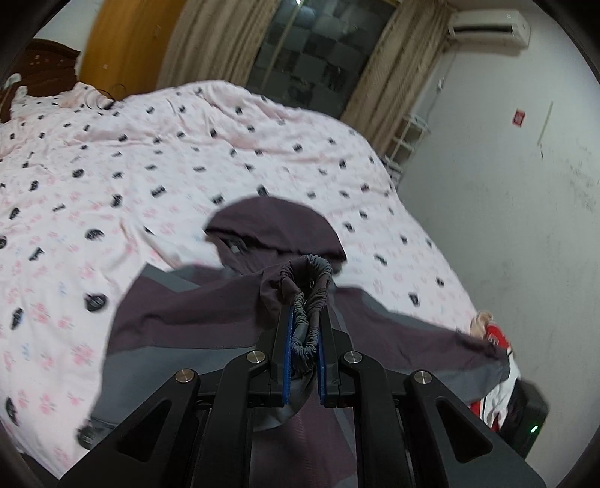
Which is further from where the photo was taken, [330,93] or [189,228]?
[330,93]

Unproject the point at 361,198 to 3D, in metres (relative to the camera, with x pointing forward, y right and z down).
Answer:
(0.678, 0.189, -0.170)

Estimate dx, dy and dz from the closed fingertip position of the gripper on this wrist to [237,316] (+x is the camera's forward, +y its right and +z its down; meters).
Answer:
(0.089, -0.063, 0.029)

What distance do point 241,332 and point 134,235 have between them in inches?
8.31

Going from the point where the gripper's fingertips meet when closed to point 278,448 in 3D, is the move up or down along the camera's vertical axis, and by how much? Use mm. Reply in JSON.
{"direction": "down", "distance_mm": 136}

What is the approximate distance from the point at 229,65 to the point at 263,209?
184.8cm

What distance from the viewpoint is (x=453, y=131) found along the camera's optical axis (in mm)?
1348

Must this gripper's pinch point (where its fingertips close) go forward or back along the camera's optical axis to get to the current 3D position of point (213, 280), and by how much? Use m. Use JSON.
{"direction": "forward", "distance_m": 0.117}

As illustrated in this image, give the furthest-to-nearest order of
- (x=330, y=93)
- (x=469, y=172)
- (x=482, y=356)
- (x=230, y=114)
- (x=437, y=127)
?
(x=330, y=93)
(x=437, y=127)
(x=469, y=172)
(x=230, y=114)
(x=482, y=356)

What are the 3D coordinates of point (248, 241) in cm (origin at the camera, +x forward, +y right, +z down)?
(34.0, -7.8, -1.8)

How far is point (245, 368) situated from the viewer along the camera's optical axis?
69mm

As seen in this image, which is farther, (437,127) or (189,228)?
(437,127)

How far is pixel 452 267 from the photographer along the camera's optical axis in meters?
1.300

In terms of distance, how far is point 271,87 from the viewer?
5.425 ft

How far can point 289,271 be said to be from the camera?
13.7 cm

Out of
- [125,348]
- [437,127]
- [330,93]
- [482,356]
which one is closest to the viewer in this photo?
[125,348]

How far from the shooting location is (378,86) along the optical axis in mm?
1573

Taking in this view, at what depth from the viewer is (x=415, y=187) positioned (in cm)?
178.7

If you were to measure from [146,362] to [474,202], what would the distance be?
1701 mm

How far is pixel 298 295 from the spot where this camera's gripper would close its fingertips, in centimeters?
1.3

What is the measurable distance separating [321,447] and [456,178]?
5.869ft

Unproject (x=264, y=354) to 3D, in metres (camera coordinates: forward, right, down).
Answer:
(0.077, -0.013, 0.037)

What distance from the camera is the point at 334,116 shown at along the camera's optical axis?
6.269ft

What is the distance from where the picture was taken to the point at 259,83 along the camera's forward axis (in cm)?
160.5

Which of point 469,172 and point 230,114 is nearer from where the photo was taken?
point 230,114

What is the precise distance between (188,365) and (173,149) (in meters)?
0.620

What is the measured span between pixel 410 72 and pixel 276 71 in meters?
1.223
